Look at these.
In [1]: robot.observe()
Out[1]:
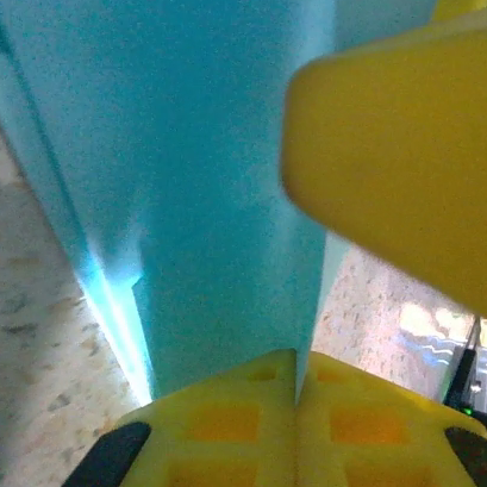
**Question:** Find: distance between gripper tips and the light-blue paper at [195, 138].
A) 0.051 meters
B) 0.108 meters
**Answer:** A

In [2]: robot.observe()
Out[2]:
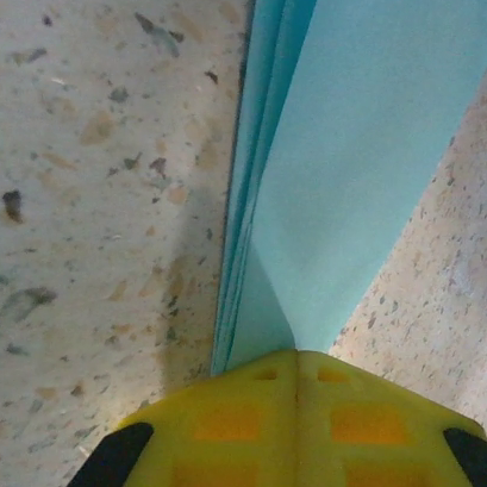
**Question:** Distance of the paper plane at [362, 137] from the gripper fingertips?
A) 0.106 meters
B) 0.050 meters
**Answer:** B

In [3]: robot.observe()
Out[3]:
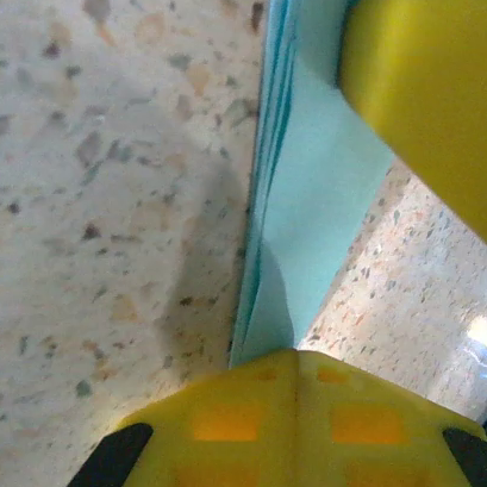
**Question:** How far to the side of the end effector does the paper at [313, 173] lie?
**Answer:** Right by 0.003 meters.

